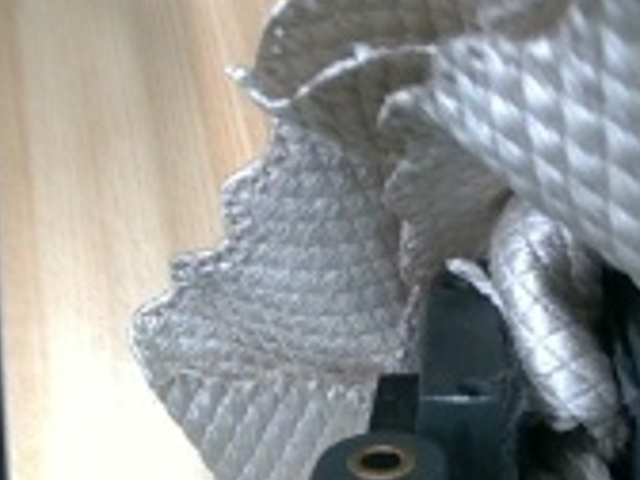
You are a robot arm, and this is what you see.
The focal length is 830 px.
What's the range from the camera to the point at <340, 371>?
112mm
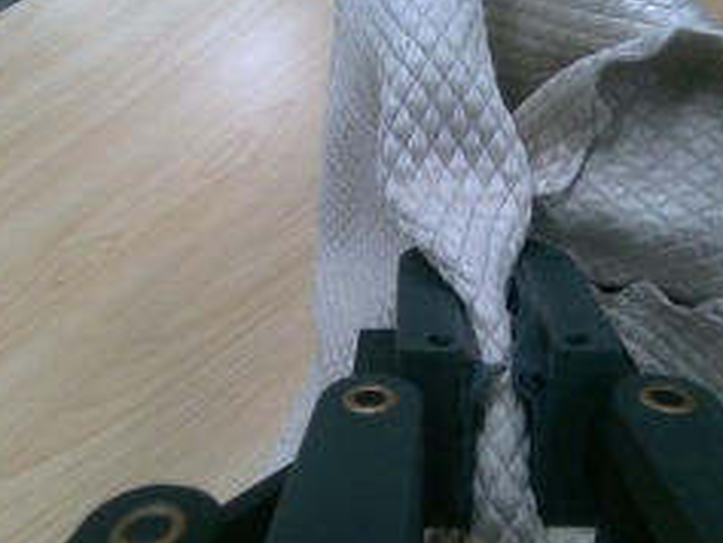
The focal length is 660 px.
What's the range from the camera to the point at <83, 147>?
310mm
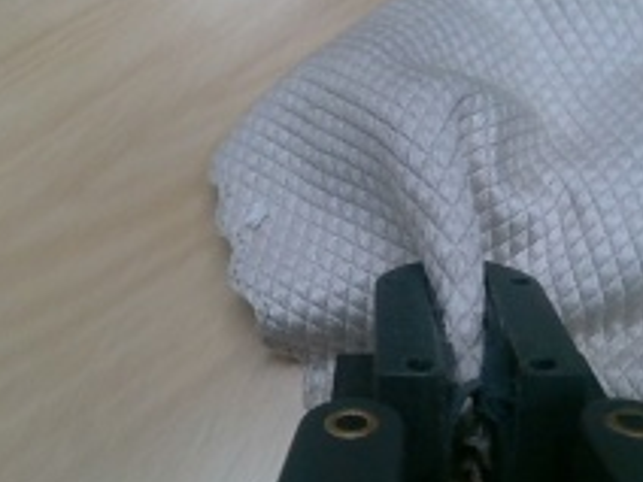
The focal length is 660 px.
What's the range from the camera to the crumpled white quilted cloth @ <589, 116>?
105mm
